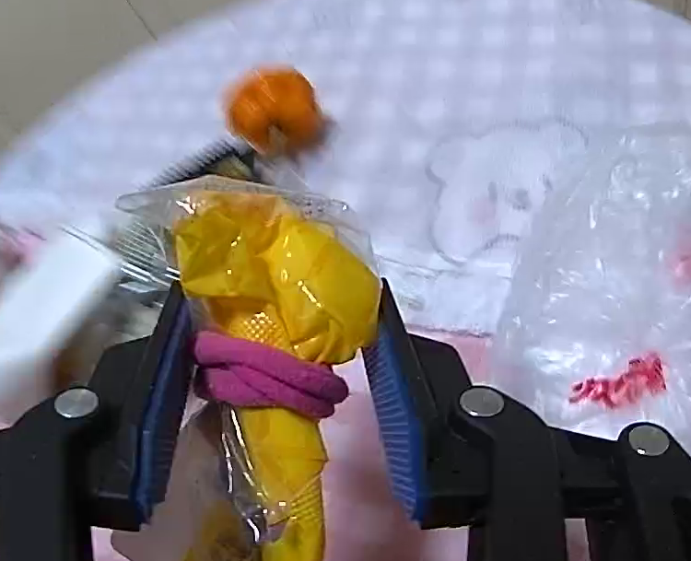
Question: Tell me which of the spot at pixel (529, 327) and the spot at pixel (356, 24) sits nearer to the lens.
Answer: That would be the spot at pixel (529, 327).

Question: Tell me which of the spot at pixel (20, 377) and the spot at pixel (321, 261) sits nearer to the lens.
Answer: That would be the spot at pixel (321, 261).

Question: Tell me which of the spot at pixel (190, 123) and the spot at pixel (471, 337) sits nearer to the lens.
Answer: That would be the spot at pixel (471, 337).

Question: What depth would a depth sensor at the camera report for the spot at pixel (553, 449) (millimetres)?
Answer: 77 mm from the camera.

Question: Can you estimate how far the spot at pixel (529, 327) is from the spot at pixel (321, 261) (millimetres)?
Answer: Just about 73 mm.

